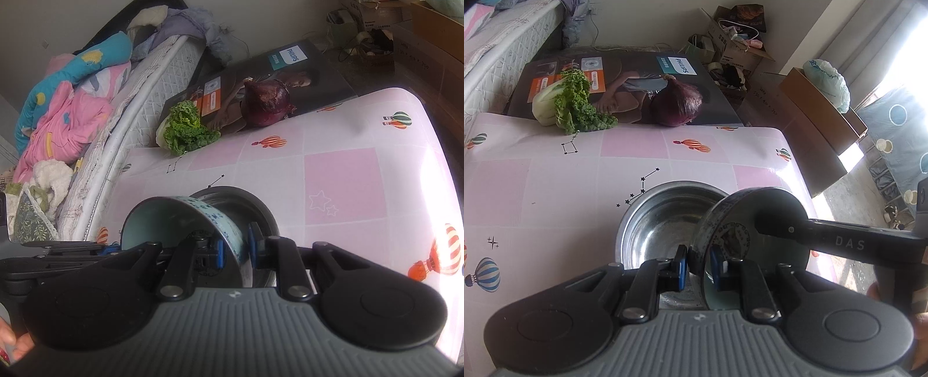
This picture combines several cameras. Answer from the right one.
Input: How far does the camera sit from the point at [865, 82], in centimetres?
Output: Approximately 87.8 centimetres.
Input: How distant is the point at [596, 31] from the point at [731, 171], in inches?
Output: I'd say 60.1 inches.
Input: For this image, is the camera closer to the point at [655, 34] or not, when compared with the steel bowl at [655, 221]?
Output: no
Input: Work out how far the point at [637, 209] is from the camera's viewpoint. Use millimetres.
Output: Somewhere near 220 millimetres.
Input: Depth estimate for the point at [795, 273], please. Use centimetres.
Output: About 8.1 centimetres.
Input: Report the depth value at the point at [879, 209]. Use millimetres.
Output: About 1518 millimetres.
